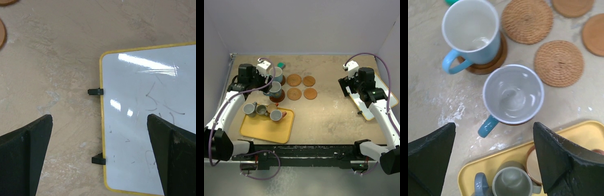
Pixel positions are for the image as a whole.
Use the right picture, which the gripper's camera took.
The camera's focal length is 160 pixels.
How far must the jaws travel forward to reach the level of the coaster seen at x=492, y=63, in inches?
7.6 inches
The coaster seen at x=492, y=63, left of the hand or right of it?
left
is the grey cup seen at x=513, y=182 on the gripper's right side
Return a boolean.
true
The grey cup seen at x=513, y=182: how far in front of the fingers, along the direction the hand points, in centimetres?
0.6 centimetres
